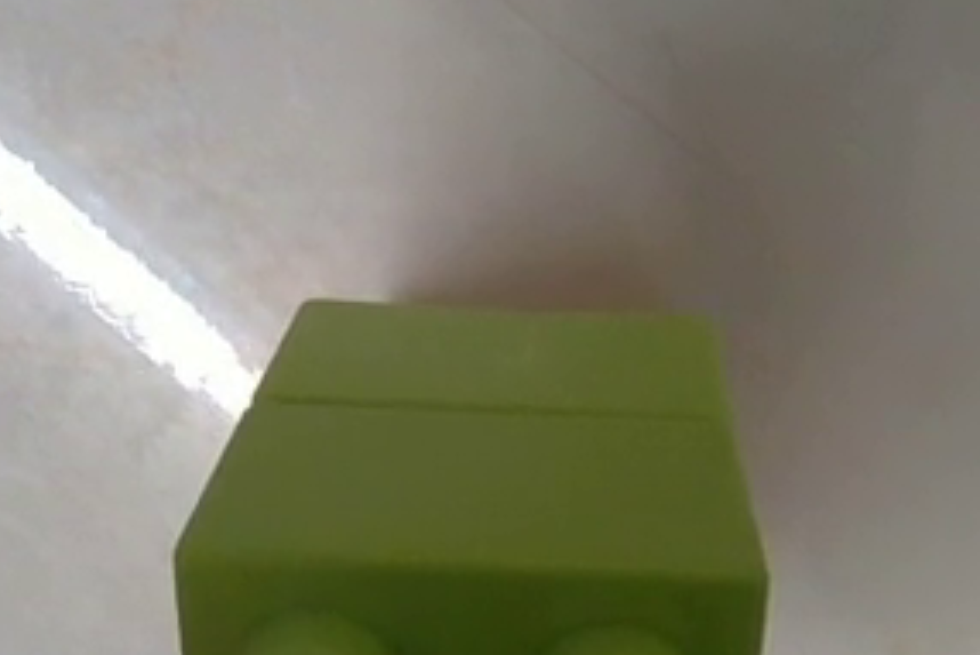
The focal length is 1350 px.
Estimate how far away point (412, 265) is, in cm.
14.6
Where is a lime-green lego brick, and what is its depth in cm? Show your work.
Pixel: (351, 351)
Edges: (277, 350), (722, 369)
Apparent span = sqrt((722 - 277)^2 + (369 - 350)^2) = 445 px
Physical span: about 3.3 cm
Distance = focal length * physical span / apparent span = 1350 * 3.3 / 445 = 10.0 cm
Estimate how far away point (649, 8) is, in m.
0.13
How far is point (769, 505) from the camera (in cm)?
15.1
